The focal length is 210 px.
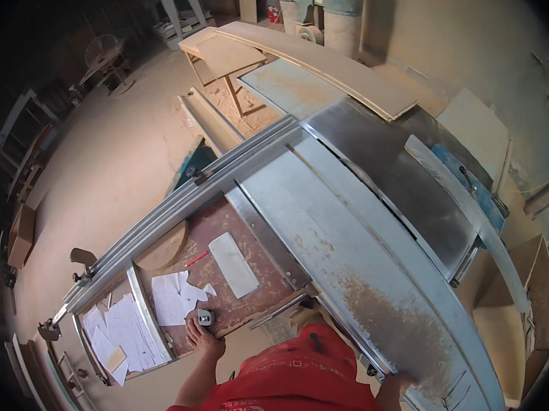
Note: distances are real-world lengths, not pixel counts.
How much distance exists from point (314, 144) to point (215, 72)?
102.0 centimetres

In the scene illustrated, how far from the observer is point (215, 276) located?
28.08 inches

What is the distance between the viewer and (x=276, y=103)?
100.8cm

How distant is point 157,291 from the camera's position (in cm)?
71.1

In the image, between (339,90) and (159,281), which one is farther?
(339,90)

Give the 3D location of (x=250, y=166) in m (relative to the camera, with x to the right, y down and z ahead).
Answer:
(-0.091, -0.152, 0.804)

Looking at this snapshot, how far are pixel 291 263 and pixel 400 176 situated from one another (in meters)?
0.539

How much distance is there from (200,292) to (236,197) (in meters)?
0.382

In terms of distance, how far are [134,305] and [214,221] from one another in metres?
0.538

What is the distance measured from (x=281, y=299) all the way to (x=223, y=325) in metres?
0.227

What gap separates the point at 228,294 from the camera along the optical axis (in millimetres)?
680

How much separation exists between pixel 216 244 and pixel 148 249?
1.019ft

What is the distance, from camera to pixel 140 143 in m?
2.245

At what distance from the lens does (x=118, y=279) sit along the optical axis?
0.751 m

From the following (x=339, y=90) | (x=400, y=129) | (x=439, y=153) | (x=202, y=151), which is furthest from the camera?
(x=202, y=151)

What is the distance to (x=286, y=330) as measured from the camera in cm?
130.9

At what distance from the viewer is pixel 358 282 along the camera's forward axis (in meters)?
0.612

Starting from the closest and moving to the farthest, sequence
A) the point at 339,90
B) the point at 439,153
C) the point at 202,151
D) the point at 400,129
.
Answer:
1. the point at 439,153
2. the point at 400,129
3. the point at 339,90
4. the point at 202,151

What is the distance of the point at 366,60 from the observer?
86.70 inches

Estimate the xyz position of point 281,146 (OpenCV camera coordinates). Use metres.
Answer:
(0.028, -0.240, 0.835)

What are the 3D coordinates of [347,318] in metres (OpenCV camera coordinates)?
(0.231, 0.361, 0.575)

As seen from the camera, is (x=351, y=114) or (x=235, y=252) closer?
(x=235, y=252)

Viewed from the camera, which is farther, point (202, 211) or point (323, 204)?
point (202, 211)
